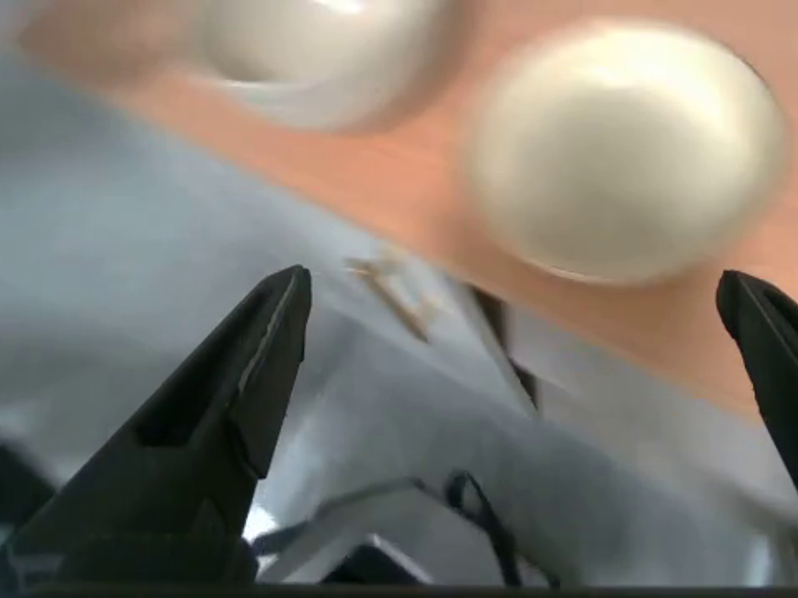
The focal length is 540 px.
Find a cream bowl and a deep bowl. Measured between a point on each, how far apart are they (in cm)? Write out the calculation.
Cream bowl: pixel (629, 148), depth ≈ 27.5 cm
Deep bowl: pixel (318, 49), depth ≈ 33.5 cm
Difference across the image ≈ 19.3 cm
Depth difference = 33.5 - 27.5 = 6.0 cm
Straight-line distance = sqrt(difference across the image^2 + depth difference^2) = sqrt(19.3^2 + 6.0^2) = 20.2 cm
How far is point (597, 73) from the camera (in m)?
0.287
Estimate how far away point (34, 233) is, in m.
0.540
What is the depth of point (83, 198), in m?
0.557
